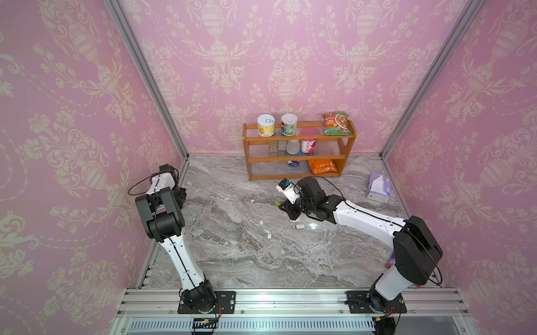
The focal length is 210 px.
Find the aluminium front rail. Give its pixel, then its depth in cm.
(126, 301), 78.3 cm
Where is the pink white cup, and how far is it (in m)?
(308, 146), 0.984 m
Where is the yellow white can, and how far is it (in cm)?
(266, 122), 86.6 cm
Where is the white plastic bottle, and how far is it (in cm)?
(292, 145), 100.7 cm
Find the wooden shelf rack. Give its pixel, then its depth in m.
(311, 152), 0.996 m
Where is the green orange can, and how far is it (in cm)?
(289, 121), 86.2 cm
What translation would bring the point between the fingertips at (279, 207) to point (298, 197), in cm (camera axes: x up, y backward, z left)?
4.6, 7.6, -6.8
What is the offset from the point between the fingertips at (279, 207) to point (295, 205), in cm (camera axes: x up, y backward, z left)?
2.2, 9.9, -5.6
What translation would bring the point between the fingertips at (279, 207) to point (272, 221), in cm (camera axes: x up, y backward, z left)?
-8.5, -10.5, 2.8
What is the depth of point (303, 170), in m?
1.150
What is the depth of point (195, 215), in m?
0.982
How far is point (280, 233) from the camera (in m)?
0.926
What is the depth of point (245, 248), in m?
0.881
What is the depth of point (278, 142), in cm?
99.1
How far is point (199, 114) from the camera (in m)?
1.056
